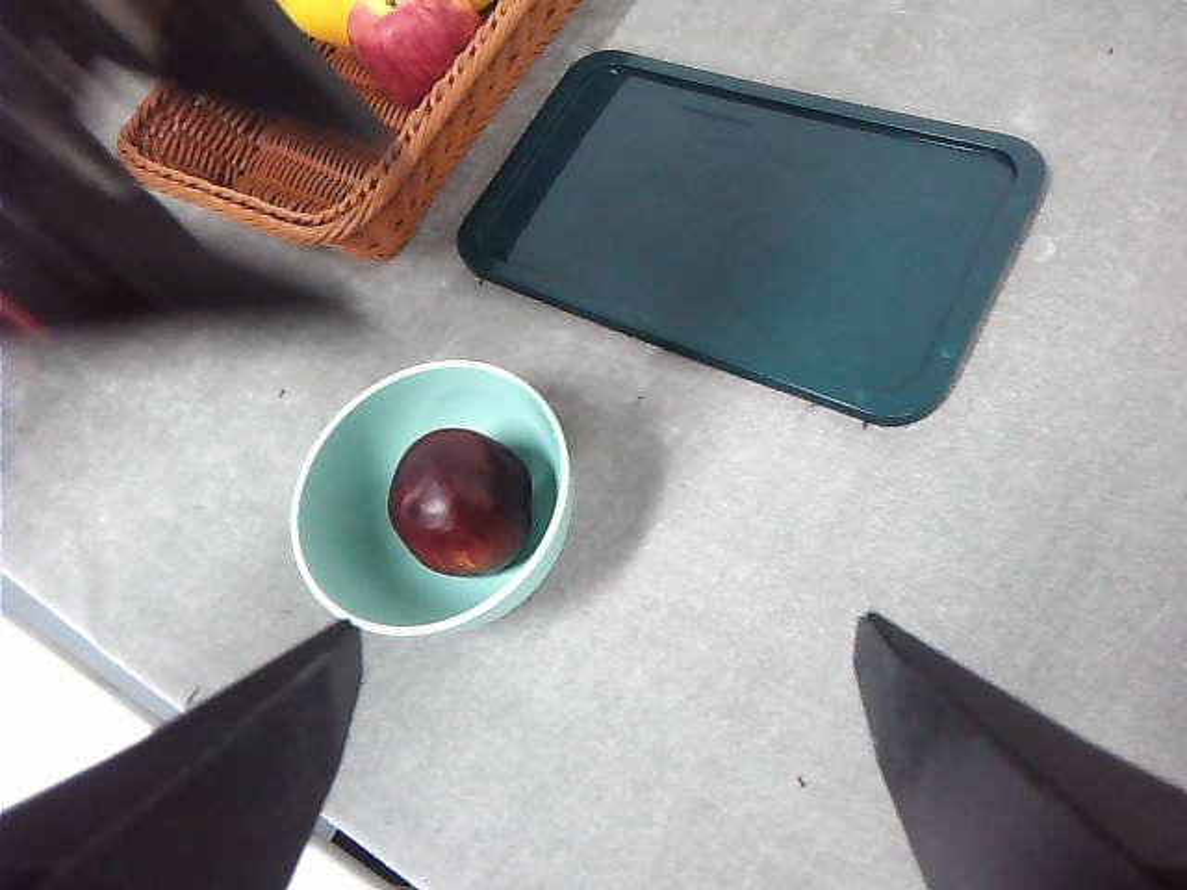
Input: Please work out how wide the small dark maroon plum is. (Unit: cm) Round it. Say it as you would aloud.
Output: Six centimetres.
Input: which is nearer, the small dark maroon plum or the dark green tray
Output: The small dark maroon plum.
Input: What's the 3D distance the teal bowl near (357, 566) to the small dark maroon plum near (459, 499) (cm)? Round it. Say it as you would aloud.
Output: Seven centimetres.
